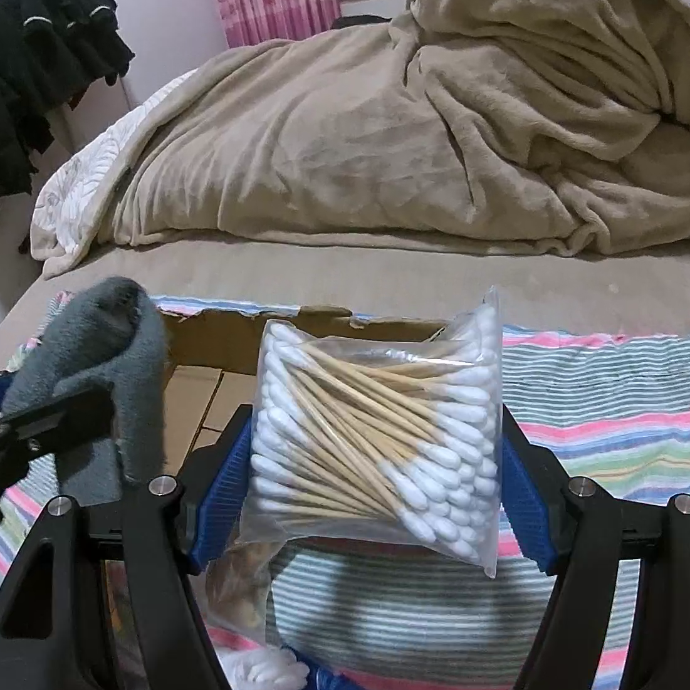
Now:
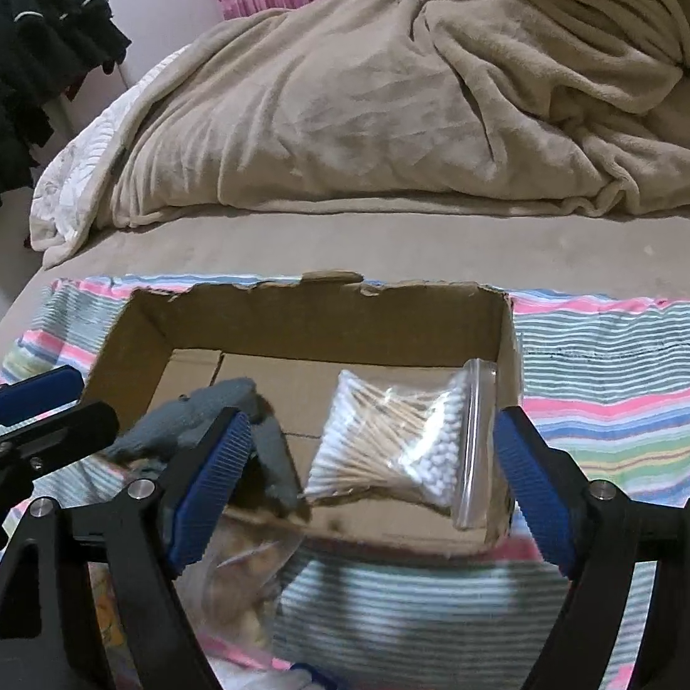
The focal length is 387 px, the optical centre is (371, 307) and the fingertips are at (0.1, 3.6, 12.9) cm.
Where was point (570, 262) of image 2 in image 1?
[538, 299]
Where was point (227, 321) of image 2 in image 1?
[231, 343]
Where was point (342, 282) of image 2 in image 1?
[333, 316]
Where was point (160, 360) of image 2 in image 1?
[165, 373]
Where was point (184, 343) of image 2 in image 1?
[189, 359]
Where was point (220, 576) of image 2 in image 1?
[221, 564]
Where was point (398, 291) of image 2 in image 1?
[381, 325]
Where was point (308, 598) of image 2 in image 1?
[296, 588]
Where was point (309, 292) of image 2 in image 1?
[305, 323]
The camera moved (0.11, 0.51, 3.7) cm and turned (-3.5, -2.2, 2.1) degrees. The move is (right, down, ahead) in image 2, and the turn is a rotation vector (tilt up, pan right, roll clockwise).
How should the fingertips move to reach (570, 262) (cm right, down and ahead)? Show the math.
Match in image 1: (538, 299)
Lens distortion: too large to triangulate
Depth ~ 31.5 cm
Right of the camera ~ 18.0 cm
Down from the camera ~ -4.1 cm
Offset = (right, down, depth) - fingertips = (18.0, -4.1, 31.5) - (0.1, 3.6, 12.9) = (17.9, -7.7, 18.6) cm
If I closed now, would that point be between the fingertips? no
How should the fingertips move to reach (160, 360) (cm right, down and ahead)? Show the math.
Match in image 1: (165, 373)
Lens distortion: noticeable, but triangulation still works here
With the camera's turn undone = (165, 373) rotated by (3.5, 2.2, -2.1) degrees = (187, 355)
Parallax in x = 187 - 160 = 27 px
Pixels from centre = 187 - 371 = -184 px
Depth = (focal length * move right - pixels from centre * move ahead) / parallax = (387 * 0.11 - (-184) * 3.7) / 27 = (42.57 - (-680.8)) / 27 = 723.37 / 27 = 26.8 cm
Right of the camera ~ -16.4 cm
Down from the camera ~ 4.1 cm
Offset = (right, down, depth) - fingertips = (-16.4, 4.1, 26.8) - (0.1, 3.6, 12.9) = (-16.5, 0.5, 13.9) cm
If I closed now, would that point be between the fingertips? no
